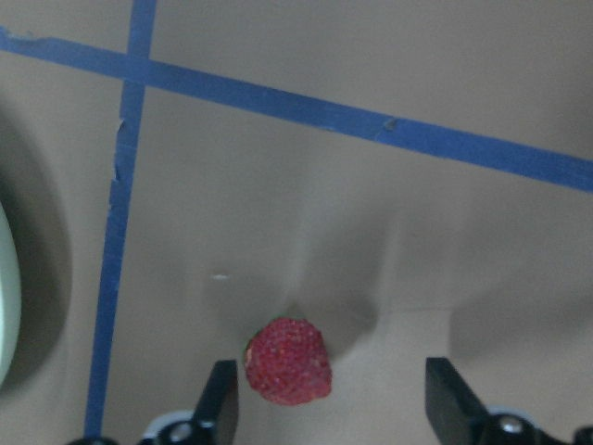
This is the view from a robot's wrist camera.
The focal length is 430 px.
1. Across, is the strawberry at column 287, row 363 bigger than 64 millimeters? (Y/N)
N.
